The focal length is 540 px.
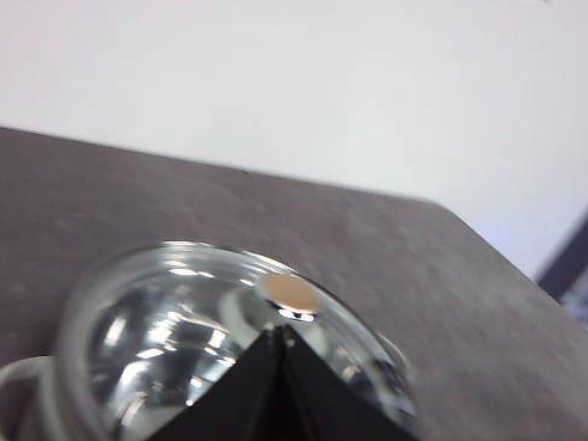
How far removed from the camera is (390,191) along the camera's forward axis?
1185 millimetres

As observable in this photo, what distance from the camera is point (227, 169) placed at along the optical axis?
0.919 metres

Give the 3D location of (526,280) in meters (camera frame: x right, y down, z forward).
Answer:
(0.442, 0.114, 1.046)

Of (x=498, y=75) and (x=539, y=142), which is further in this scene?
(x=539, y=142)

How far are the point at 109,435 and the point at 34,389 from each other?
64 mm

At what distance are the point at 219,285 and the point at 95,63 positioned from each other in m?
0.489

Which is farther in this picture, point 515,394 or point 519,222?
point 519,222

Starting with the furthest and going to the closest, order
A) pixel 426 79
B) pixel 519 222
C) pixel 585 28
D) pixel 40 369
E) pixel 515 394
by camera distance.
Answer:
pixel 519 222
pixel 585 28
pixel 426 79
pixel 515 394
pixel 40 369

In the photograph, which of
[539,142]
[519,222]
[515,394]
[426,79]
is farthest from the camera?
[519,222]

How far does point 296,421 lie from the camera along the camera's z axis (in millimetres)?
94

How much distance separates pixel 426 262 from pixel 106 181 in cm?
52.9

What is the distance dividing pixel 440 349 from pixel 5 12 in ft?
2.297

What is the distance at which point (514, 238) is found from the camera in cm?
150.3

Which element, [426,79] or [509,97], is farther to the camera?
[509,97]

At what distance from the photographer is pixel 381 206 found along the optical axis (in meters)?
1.067

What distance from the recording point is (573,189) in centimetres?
147.1

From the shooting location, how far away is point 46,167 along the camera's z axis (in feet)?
2.290

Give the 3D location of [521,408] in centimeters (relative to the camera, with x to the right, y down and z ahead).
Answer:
(28.2, 23.4, 68.0)

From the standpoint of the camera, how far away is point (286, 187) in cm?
95.5

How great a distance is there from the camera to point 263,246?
745 mm

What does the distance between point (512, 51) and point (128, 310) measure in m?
0.981

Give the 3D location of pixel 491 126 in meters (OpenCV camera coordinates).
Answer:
(0.426, -0.204, 1.194)

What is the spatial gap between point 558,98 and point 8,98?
1.092 meters
